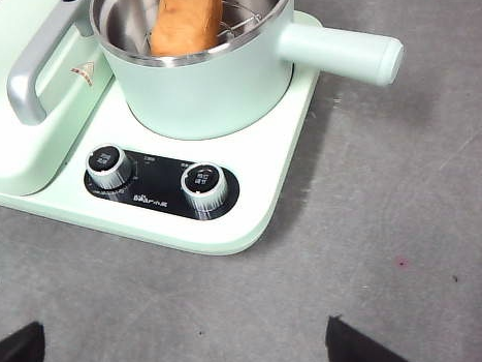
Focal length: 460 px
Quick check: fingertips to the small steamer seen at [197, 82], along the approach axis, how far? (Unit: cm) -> approx. 24.6 centimetres
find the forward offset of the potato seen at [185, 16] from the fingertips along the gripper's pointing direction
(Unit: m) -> approx. 0.281 metres
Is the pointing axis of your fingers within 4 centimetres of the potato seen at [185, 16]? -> no
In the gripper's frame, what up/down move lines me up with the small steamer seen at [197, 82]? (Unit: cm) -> up by 4.6 centimetres
